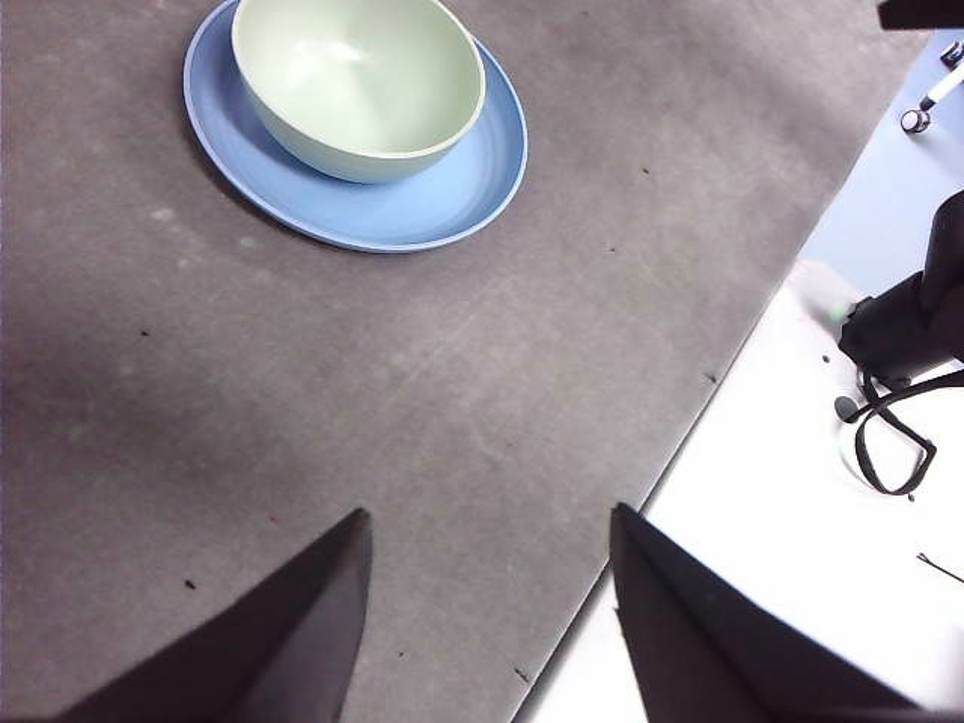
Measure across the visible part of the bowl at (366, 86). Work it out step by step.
True span: about 13.2 cm
Opposite edges: (249, 91), (484, 91)
Apparent span = 484 - 249 = 235 px
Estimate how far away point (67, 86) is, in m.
0.373
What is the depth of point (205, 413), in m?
0.330
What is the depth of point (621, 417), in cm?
41.1
